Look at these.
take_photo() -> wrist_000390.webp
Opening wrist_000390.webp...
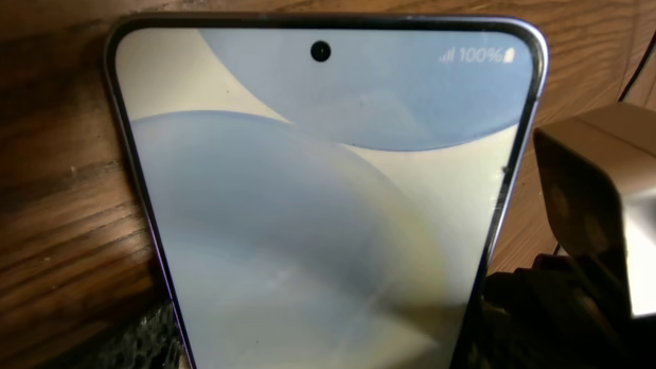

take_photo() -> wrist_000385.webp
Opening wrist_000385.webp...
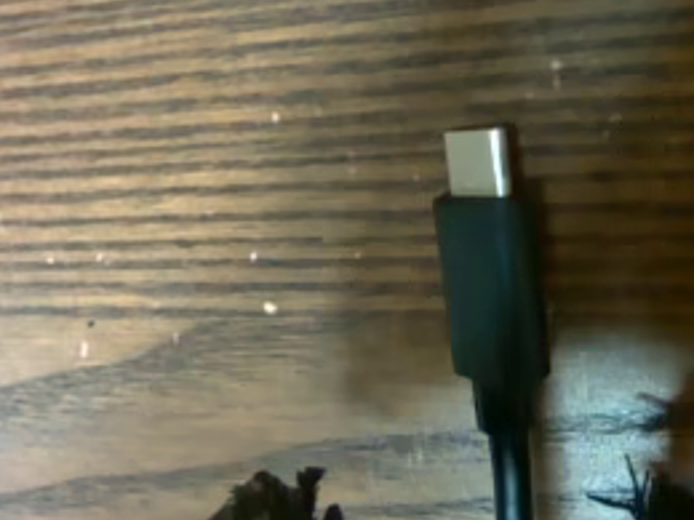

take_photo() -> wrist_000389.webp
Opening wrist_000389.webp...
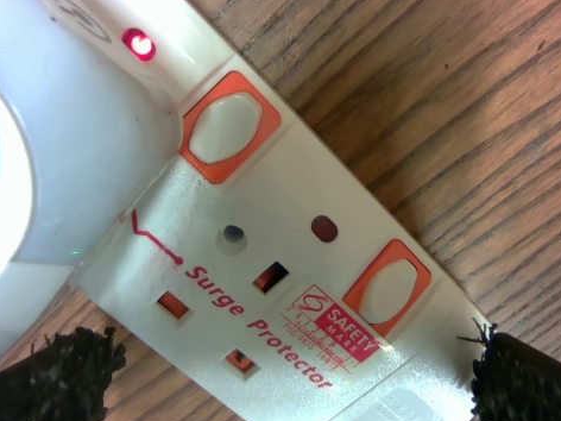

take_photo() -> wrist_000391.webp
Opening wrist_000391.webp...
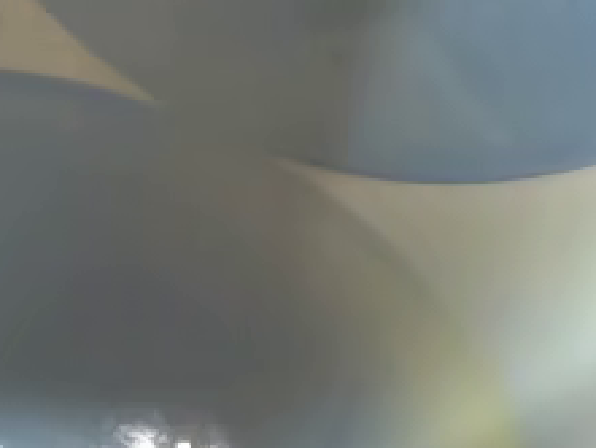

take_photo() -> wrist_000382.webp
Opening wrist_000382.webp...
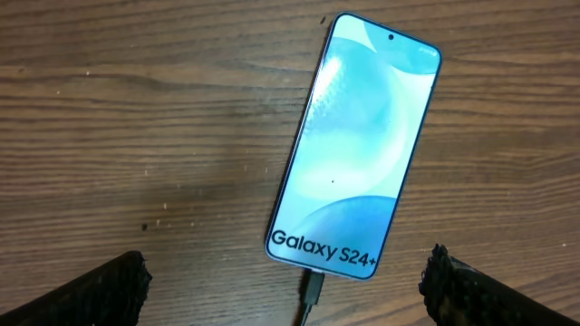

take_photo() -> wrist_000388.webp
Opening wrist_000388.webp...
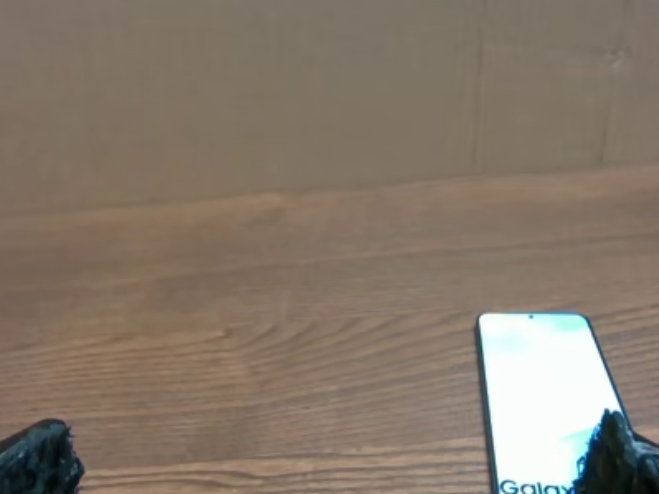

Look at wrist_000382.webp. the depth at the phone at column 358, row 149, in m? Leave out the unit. 0.182
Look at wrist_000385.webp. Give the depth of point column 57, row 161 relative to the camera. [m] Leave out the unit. 0.119
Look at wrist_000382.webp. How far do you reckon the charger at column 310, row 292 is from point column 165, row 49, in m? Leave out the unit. 0.173
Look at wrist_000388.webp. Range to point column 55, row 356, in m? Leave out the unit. 0.396
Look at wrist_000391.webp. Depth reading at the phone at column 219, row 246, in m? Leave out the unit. 0.072
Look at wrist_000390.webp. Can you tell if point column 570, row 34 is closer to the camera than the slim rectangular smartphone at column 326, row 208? No
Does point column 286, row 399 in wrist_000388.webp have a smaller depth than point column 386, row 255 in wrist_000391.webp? No
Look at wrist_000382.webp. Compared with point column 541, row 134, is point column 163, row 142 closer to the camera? Yes
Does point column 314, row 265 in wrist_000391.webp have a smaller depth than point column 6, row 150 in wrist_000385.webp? Yes
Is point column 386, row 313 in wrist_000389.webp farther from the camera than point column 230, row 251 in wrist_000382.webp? No
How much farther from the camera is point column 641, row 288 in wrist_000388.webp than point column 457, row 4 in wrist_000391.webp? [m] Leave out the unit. 0.326
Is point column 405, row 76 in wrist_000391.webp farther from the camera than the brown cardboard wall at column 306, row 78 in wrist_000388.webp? No
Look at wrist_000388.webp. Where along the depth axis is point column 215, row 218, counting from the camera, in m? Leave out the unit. 0.565
